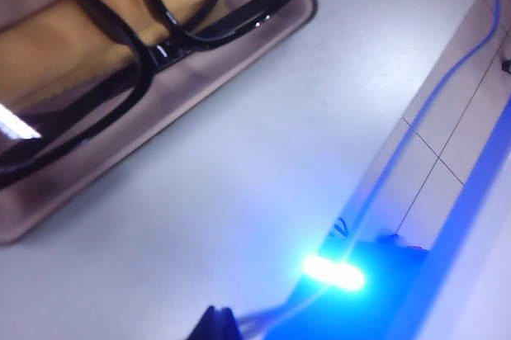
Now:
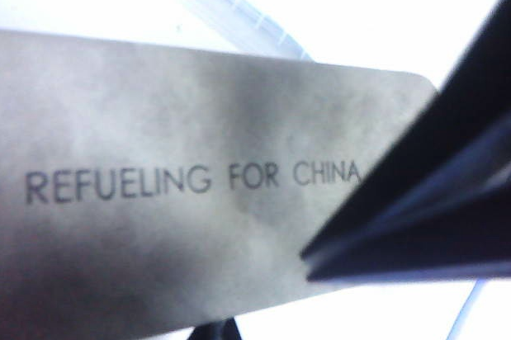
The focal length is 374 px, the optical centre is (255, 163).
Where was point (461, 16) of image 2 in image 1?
out of view
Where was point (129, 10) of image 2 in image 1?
out of view
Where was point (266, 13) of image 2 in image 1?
out of view
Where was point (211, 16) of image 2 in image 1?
out of view
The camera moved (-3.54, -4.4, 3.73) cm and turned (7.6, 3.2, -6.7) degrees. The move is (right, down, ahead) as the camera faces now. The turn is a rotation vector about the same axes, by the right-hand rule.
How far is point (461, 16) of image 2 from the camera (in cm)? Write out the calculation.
Match in image 1: out of view, so can't triangulate
Depth ≈ 19.3 cm
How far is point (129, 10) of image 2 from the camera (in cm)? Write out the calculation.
Match in image 1: out of view, so can't triangulate
Depth ≈ 11.5 cm
